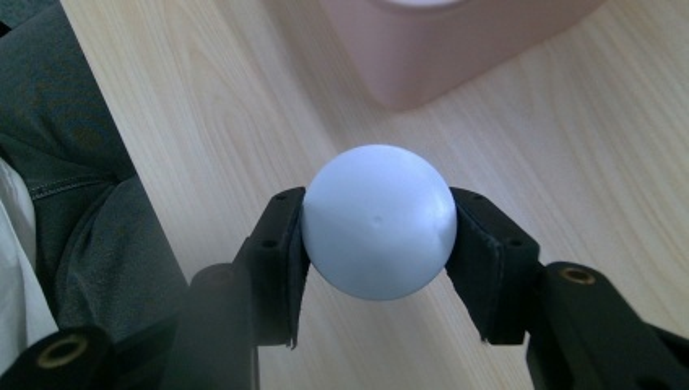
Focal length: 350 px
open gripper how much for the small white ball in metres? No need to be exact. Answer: 0.04 metres
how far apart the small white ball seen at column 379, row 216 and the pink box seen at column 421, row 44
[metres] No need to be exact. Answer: 0.07 metres
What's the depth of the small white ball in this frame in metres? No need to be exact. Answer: 0.09 metres
